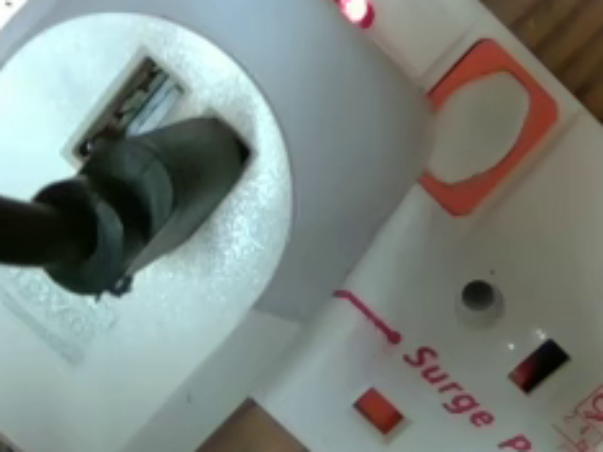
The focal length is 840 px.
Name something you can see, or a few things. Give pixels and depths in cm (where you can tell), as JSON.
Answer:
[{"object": "white adapter", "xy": [183, 306], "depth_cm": 8.9}, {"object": "small red light", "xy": [347, 6]}]

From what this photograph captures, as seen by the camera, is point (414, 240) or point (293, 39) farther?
point (414, 240)

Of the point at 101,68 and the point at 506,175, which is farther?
the point at 506,175

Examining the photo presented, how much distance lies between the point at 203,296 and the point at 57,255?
0.091ft

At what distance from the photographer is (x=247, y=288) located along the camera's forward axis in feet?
0.288

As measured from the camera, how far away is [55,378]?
96mm

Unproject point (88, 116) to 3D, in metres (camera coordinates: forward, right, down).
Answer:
(0.089, -0.022, -0.011)

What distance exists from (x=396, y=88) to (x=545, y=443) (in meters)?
0.060

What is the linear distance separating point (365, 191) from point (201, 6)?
2.6 centimetres

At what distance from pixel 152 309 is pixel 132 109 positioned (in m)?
0.021

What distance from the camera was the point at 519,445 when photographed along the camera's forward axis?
12.2cm

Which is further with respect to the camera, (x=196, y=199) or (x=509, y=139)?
(x=509, y=139)

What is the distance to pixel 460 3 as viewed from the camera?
0.117 metres

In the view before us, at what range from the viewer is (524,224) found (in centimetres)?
11.6

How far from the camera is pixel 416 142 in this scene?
97 millimetres

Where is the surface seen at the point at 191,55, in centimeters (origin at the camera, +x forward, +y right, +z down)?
(8.5, -1.1, -1.7)

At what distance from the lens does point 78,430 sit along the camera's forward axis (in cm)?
9.8

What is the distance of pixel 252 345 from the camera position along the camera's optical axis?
0.092 metres
